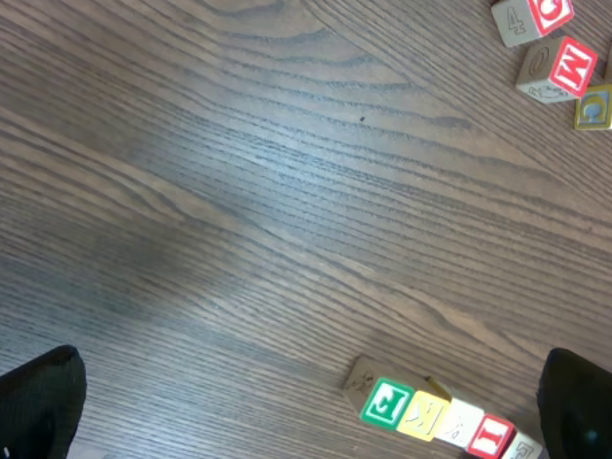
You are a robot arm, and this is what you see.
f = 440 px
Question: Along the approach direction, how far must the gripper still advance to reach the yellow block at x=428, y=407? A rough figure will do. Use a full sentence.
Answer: The along-axis distance from the fingertips to the yellow block at x=428, y=407 works out to 0.13 meters.

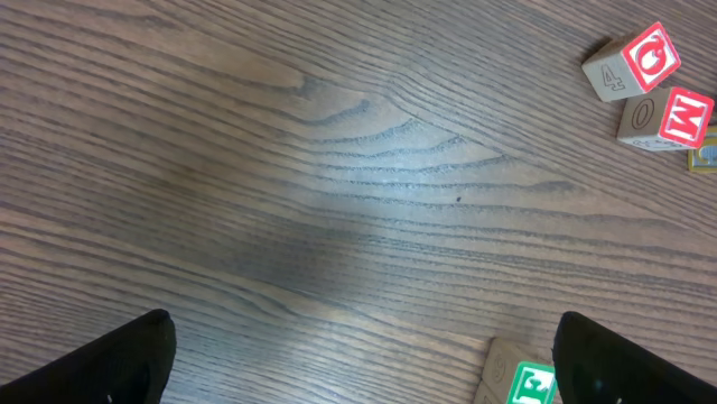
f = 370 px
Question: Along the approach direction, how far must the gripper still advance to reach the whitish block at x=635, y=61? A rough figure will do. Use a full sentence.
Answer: The along-axis distance from the fingertips to the whitish block at x=635, y=61 works out to 0.15 meters.

